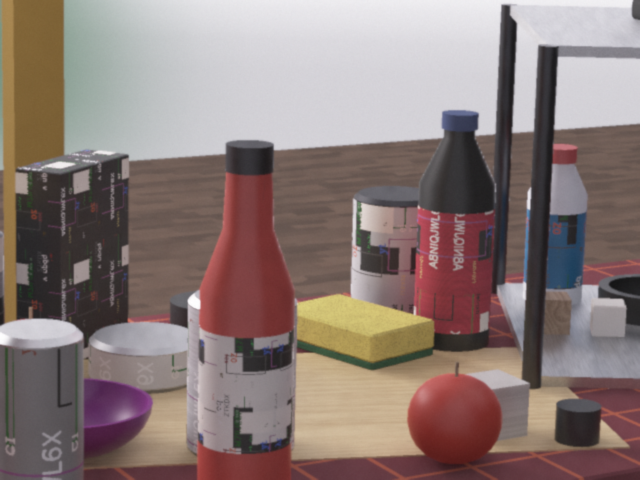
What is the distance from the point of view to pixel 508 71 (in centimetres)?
175.3

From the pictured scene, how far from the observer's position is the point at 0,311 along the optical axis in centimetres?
149.5

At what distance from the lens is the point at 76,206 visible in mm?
1518

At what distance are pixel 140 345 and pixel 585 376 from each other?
1.128ft

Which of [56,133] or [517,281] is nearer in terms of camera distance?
[517,281]

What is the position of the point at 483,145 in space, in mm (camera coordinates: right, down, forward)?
(576, -333, 6893)

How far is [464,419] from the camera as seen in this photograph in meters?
1.30

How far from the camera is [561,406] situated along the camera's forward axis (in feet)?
4.52

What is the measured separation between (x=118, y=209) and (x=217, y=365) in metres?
0.39

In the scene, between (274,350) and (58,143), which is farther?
(58,143)

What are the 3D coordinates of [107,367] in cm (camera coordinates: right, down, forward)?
(-15.9, 9.6, 146.9)

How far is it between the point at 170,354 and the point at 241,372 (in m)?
0.26

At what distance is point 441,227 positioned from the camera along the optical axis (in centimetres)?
158.4

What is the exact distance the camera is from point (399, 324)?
5.150 feet

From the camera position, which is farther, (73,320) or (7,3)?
(7,3)

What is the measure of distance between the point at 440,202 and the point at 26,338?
1.763 ft

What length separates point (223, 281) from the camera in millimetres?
1205
